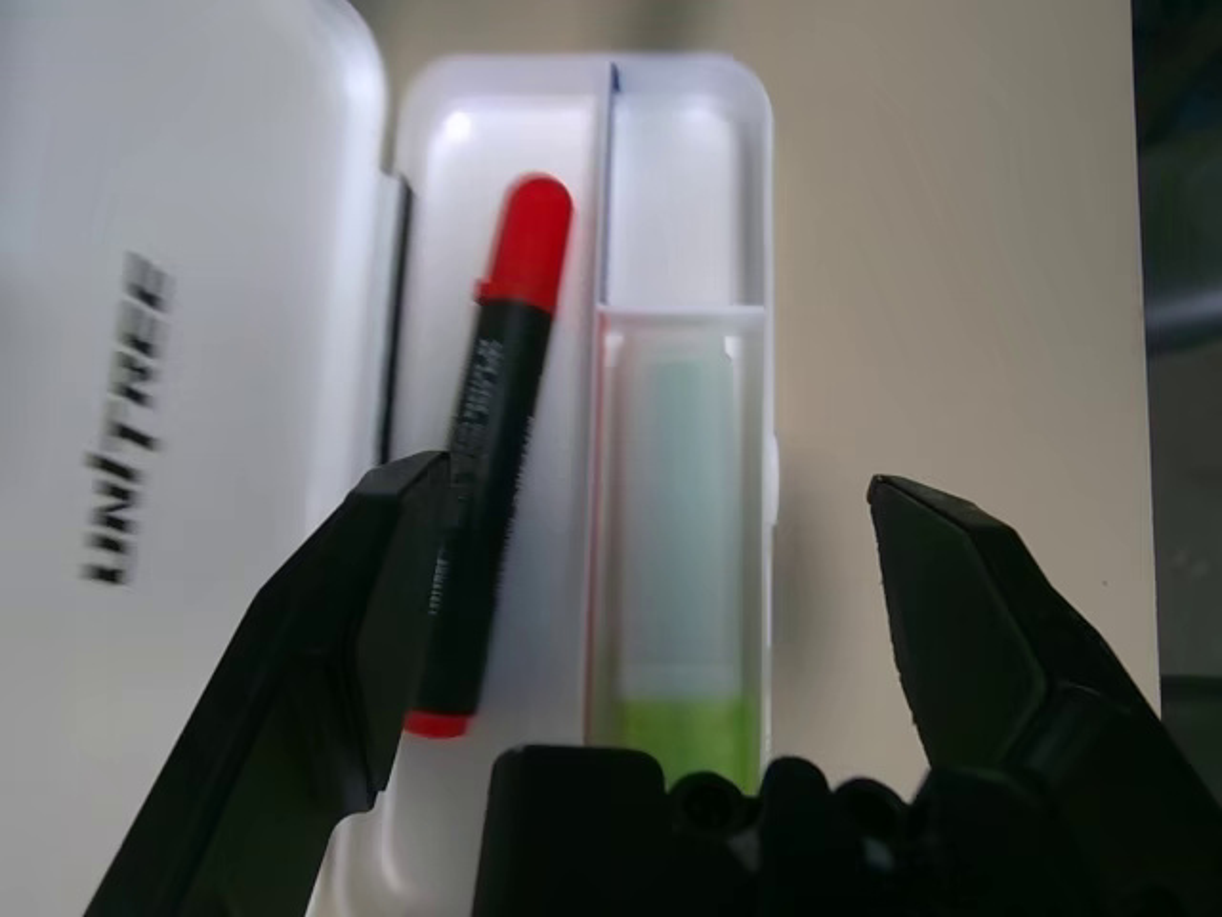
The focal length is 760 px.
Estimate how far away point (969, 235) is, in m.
0.172
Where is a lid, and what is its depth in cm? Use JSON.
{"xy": [172, 384], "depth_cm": 12.9}
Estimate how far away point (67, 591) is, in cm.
11.2
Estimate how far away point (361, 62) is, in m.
0.167
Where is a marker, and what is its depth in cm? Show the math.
Location: (485, 516)
Edge pixels: (432, 736), (540, 177)
Size in the image = sqrt((540 - 432)^2 + (736 - 177)^2) = 569 px
Real size: about 12.3 cm
Depth = focal length * real size / size in the image = 760 * 12.3 / 569 = 16.4 cm
